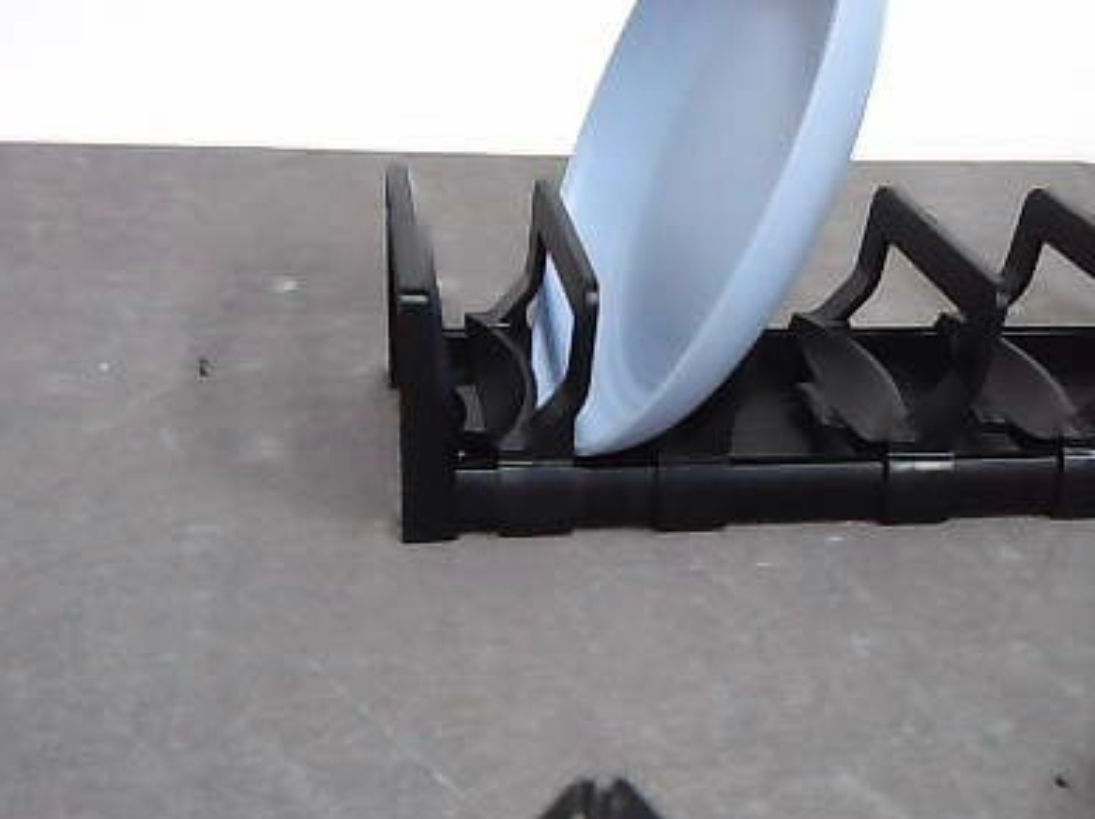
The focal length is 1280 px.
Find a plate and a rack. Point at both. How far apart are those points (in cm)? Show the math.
Plate: at (705, 170), depth ≈ 42.0 cm
Rack: at (966, 415), depth ≈ 41.8 cm
Offset in the image plane ≈ 11.7 cm
Depth offset = 42.0 − 41.8 = 0.2 cm
Total distance = √(offset in the image plane² + depth offset²) = √(11.7² + 0.2²) = 11.7 cm
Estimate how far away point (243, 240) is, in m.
0.565
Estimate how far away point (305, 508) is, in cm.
39.0
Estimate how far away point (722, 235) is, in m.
0.390
